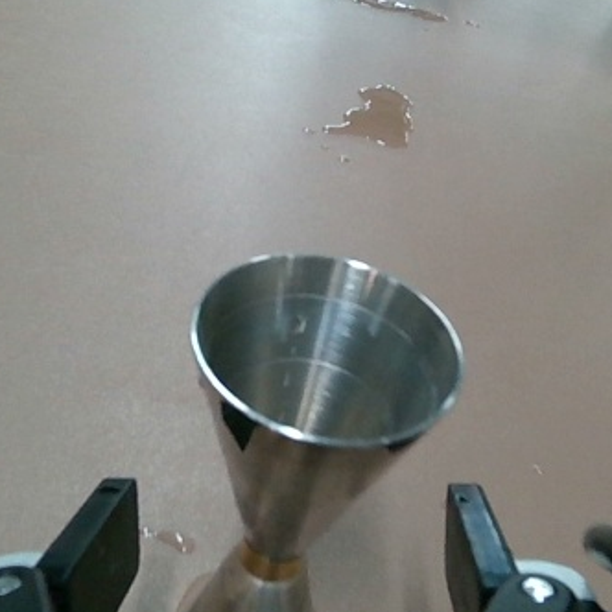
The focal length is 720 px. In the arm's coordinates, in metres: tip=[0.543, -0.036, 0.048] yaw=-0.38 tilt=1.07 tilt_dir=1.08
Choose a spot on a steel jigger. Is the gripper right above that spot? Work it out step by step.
Steel jigger: at (327, 367)
Going straight down, the gripper lands at: (290, 534)
Gap right in the image ~ 0.001 m
Gap up in the image ~ 0.007 m
Image right, in the arm's axes = (cos(yaw), sin(yaw)) = (cos(-0.38), sin(-0.38)) = (0.929, -0.371)
Image up, in the arm's axes = (-sin(yaw), cos(yaw)) = (0.371, 0.929)
Move = gap right * image right + gap up * image up = 0.001 * (0.929, -0.371) + 0.007 * (0.371, 0.929) = (0.004, 0.006) m
New position = tip + move = (0.543, -0.036) + (0.004, 0.006) = (0.547, -0.030) m
Length of the move = sqrt(0.004**2 + 0.006**2) = 0.007 m
Lined up (within 0.02 m)? 0.007 < 0.02, so yes
